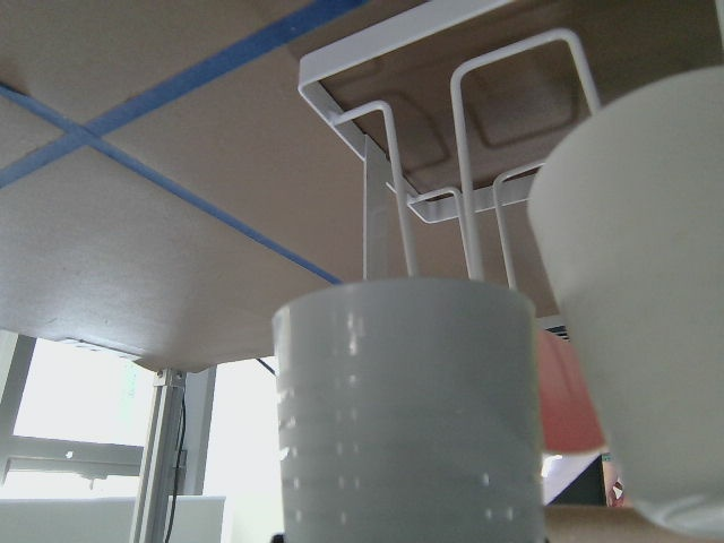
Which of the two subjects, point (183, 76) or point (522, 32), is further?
point (183, 76)

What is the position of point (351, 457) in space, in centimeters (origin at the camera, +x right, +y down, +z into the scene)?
(-0.2, 3.4, 9.4)

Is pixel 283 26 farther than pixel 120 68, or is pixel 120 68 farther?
pixel 120 68

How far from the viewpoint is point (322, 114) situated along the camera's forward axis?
0.725ft

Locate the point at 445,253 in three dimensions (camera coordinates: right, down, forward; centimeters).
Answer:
(5.9, -1.1, 38.0)

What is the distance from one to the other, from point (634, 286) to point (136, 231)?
0.32 metres

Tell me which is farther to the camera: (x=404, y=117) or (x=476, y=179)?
(x=476, y=179)

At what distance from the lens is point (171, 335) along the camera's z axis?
590 mm

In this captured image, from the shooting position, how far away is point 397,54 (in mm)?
207

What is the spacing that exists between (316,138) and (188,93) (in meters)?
0.06

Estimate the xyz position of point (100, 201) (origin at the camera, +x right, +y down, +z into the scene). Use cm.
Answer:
(-15.9, -4.1, 31.6)

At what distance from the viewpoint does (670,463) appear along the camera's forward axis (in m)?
0.10

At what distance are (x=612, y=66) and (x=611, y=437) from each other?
6.34 inches

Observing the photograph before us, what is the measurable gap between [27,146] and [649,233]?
0.931 ft

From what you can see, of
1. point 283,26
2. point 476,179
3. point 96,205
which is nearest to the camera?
point 283,26

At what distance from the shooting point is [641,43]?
0.20 meters

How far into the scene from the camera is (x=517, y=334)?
4.11 inches

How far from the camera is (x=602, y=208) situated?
0.12 metres

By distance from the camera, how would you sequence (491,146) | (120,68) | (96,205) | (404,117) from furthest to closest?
(96,205) → (491,146) → (404,117) → (120,68)

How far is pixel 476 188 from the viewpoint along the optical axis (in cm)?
29.7

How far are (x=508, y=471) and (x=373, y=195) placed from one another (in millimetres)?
172

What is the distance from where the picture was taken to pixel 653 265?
10.5cm

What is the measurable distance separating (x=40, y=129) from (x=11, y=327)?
0.41 m
